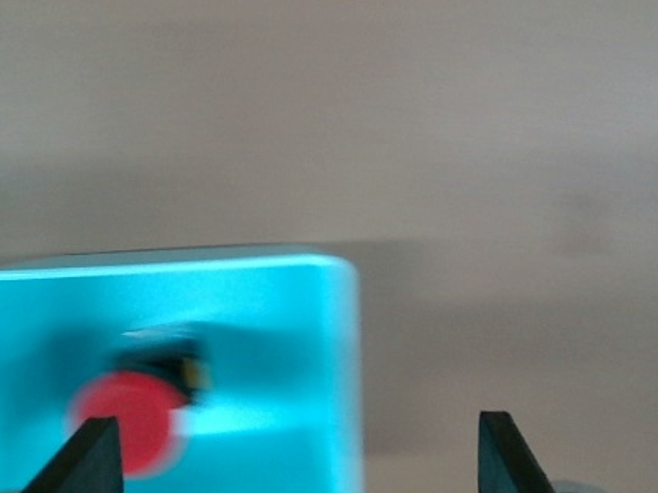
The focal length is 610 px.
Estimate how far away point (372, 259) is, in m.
0.294
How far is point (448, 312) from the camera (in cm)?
30.0
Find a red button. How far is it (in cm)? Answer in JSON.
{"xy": [143, 403], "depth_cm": 20.9}
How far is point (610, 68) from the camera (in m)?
0.296
